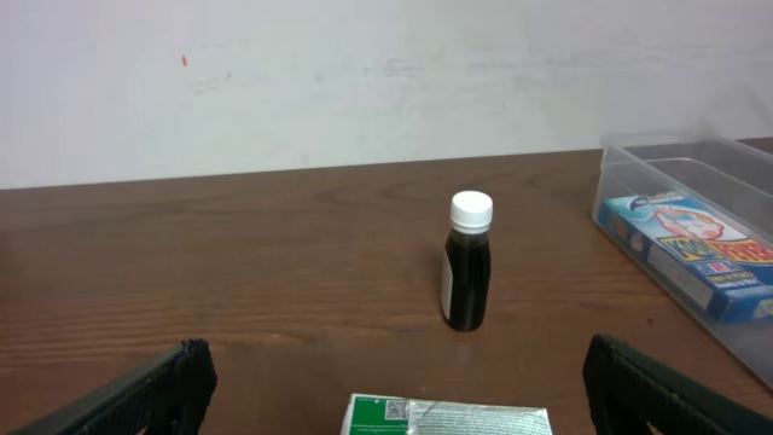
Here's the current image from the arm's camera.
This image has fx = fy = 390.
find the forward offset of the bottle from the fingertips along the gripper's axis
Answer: 17.6 centimeters.
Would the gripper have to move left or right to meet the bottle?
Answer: Right.
